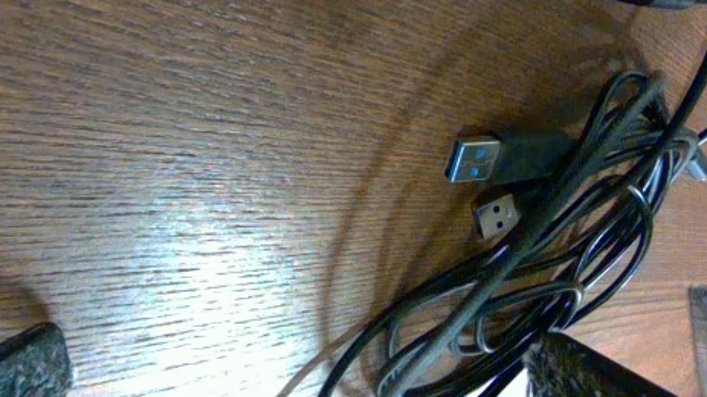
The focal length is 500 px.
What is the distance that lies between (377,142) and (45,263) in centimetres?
7.6

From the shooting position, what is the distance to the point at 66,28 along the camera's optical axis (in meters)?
0.070

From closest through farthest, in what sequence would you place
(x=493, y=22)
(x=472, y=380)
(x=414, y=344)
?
(x=493, y=22) < (x=414, y=344) < (x=472, y=380)

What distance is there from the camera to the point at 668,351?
18.72 inches

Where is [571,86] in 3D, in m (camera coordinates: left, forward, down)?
(-0.067, 0.158, -0.035)

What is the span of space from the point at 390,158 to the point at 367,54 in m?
0.030

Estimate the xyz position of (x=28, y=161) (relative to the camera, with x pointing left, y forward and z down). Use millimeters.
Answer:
(53, 76, -6)

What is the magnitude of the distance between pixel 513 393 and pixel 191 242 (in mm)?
182

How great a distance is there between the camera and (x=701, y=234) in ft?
1.101

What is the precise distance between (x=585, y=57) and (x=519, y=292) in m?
0.084

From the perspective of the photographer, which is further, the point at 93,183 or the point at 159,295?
the point at 159,295

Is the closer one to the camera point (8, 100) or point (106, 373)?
point (8, 100)

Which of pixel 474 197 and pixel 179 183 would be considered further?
pixel 474 197

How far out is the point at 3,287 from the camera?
8.4 centimetres

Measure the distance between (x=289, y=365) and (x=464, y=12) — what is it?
108mm

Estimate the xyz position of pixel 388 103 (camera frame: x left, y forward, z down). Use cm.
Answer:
(-0.8, 11.6, -2.2)

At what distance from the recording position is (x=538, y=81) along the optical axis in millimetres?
146

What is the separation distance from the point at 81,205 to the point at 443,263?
0.116 metres

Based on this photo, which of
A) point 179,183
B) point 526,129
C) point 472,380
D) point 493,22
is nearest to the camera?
point 179,183

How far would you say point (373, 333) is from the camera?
0.163m

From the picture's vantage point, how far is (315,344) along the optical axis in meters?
0.150

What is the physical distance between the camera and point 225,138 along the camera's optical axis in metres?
0.096

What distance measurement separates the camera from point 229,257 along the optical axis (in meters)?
0.112
